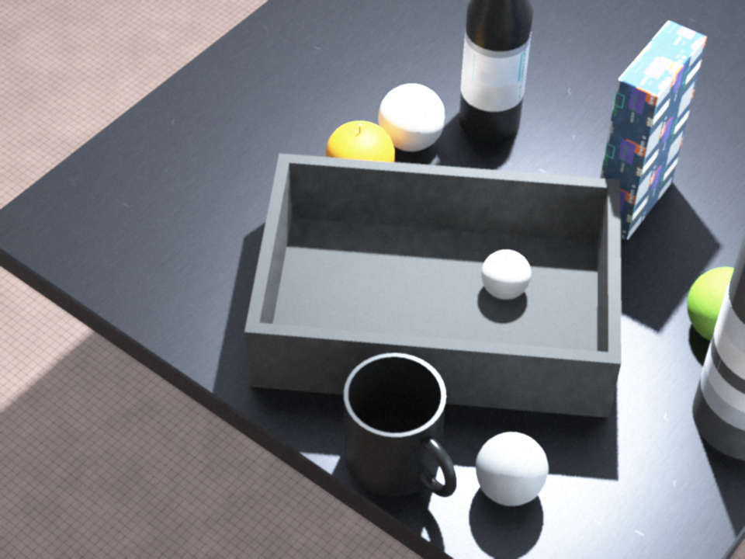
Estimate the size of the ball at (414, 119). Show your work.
True size ≈ 6.1 cm
Endpoints: (393, 90), (431, 143)
Apparent size = √((431 - 393)² + (143 - 90)²) = 65 px
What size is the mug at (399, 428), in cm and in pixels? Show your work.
True size ≈ 11.3 cm
Endpoints: (398, 353), (401, 495)
Apparent size = √((401 - 398)² + (495 - 353)²) = 142 px
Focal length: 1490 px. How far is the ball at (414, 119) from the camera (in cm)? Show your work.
Depth = focal length · true size / apparent size = 1490 · 6.1 / 65 = 139.8 cm
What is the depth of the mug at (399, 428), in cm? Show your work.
Depth = focal length · true size / apparent size = 1490 · 11.3 / 142 = 118.6 cm
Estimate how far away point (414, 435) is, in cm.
112.3
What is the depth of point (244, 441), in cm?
193.5
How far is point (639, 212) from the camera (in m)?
1.350
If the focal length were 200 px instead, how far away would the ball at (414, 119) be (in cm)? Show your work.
Depth = focal length · true size / apparent size = 200 · 6.1 / 65 = 18.8 cm
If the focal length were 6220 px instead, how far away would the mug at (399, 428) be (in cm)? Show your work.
Depth = focal length · true size / apparent size = 6220 · 11.3 / 142 = 495.0 cm
